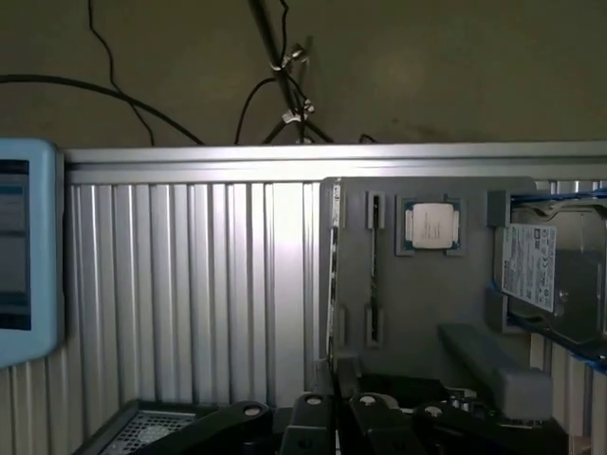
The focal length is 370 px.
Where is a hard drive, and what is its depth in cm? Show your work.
Location: (541, 269)
Endpoints: (550, 195), (550, 337)
Apparent span = 337 - 195 = 142 px
Actual span ≈ 10.3 cm
Distance = focal length · actual span / apparent span = 370 · 10.3 / 142 = 26.8 cm
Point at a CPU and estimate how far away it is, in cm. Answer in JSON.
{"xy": [432, 226], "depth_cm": 34.3}
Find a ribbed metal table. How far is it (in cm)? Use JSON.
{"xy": [191, 283], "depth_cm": 39.1}
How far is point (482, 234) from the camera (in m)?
0.35
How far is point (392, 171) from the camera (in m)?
0.36
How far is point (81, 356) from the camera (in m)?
0.40
